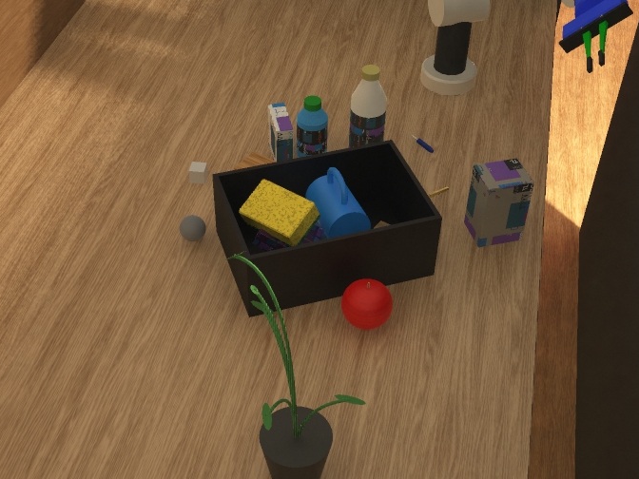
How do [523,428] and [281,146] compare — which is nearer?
[523,428]

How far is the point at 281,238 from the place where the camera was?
4.591 ft

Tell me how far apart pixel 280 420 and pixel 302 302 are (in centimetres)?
28.5

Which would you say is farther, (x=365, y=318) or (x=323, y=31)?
(x=323, y=31)

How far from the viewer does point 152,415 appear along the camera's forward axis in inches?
50.38

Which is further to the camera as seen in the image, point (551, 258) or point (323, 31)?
point (551, 258)

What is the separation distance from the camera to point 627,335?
1.71 metres

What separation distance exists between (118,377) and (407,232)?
0.47m

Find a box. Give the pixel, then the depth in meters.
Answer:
(498, 201), 1.477 meters

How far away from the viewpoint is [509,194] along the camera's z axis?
57.92 inches

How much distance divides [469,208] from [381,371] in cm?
34.7

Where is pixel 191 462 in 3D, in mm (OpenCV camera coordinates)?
(-166, 289, 1227)

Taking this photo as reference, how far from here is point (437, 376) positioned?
134.0 cm

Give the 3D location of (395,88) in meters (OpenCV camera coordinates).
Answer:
(0.148, -0.296, 1.865)

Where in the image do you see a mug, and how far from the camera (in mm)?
(337, 205), 1429 mm

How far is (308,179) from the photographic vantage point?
153.2 centimetres

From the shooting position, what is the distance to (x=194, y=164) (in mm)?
1636

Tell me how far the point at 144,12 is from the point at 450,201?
864 mm

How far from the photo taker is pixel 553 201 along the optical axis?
8.845 feet

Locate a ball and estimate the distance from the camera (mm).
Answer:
(192, 228), 1503 mm
